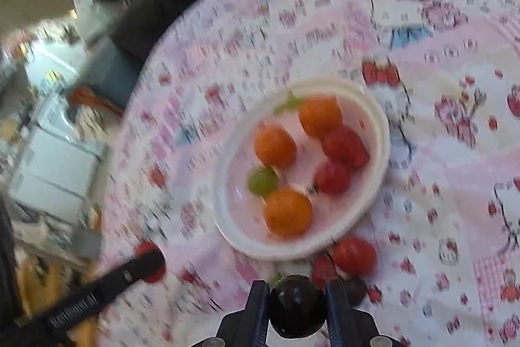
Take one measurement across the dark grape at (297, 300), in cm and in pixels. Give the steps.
Actual span: about 2.6 cm
Opposite edges: (297, 274), (297, 338)
Apparent span = 338 - 274 = 64 px
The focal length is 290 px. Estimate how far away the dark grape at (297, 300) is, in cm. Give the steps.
Depth = focal length * actual span / apparent span = 290 * 2.6 / 64 = 11.8 cm
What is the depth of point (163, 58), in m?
0.495
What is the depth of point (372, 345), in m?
0.076
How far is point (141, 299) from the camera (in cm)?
31.8
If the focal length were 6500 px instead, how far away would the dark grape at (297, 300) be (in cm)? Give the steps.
Depth = focal length * actual span / apparent span = 6500 * 2.6 / 64 = 264.1 cm
